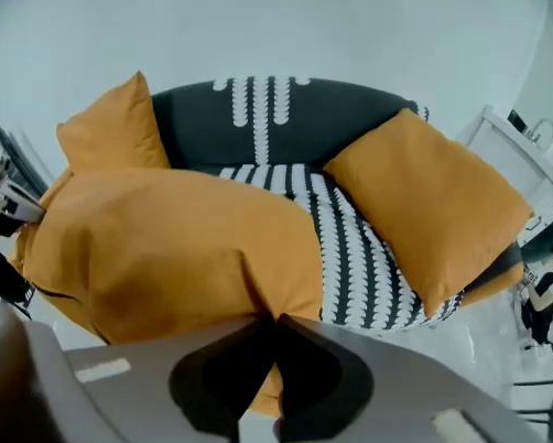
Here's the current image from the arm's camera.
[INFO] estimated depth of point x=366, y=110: 19 inches.
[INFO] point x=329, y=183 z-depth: 21 inches.
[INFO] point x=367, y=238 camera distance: 15 inches.
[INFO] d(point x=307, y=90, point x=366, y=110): 8 inches.
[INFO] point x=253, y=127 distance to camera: 21 inches.
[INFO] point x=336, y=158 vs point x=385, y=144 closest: Point x=385, y=144.
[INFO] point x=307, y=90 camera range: 18 inches.
